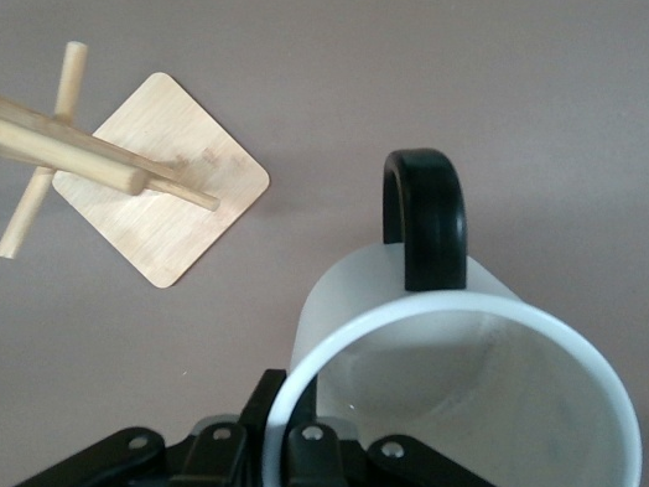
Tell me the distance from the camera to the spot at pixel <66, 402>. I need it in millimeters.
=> 491 mm
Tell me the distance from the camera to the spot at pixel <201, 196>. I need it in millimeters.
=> 401 mm
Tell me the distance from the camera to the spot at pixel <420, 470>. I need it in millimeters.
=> 103 mm
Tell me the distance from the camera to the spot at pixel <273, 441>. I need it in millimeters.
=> 126 mm
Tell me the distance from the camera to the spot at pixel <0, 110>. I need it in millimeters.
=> 189 mm
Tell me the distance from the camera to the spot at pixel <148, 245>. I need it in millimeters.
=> 480 mm
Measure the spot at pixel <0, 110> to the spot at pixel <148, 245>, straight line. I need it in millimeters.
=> 300 mm
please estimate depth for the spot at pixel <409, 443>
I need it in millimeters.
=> 113 mm
